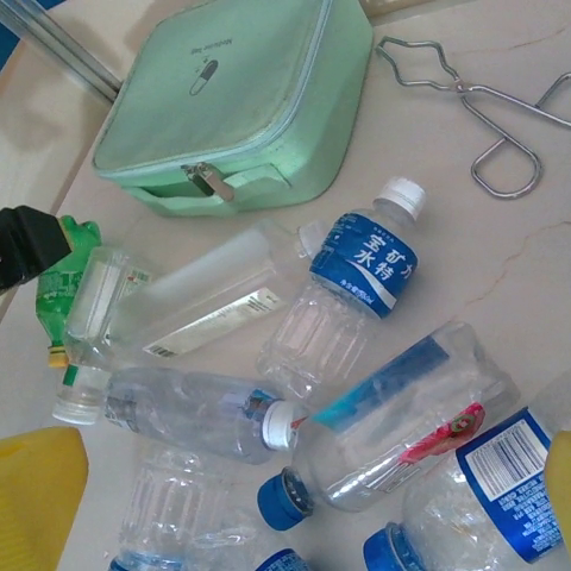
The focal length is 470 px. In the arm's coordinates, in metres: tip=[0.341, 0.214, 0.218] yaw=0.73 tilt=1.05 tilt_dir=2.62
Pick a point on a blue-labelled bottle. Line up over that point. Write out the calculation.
Blue-labelled bottle: at (363, 268)
Spot straight below the gripper: (476, 501)
Offset right in the picture ≈ -0.048 m
Offset up in the picture ≈ 0.133 m
Picture right, in the arm's axes = (cos(yaw), sin(yaw)) = (cos(0.73), sin(0.73)) = (0.745, 0.667)
Picture up, in the arm's axes = (-sin(yaw), cos(yaw)) = (-0.667, 0.745)
Move = offset right · picture right + offset up · picture up = -0.048 · (0.745, 0.667) + 0.133 · (-0.667, 0.745) = (-0.124, 0.067) m
New position = tip + move = (0.341, 0.214) + (-0.124, 0.067) = (0.217, 0.281) m
Distance to move = √((-0.124)² + 0.067²) = 0.141 m
Lined up before the move (within 0.02 m)? 0.141 ≥ 0.02, so no
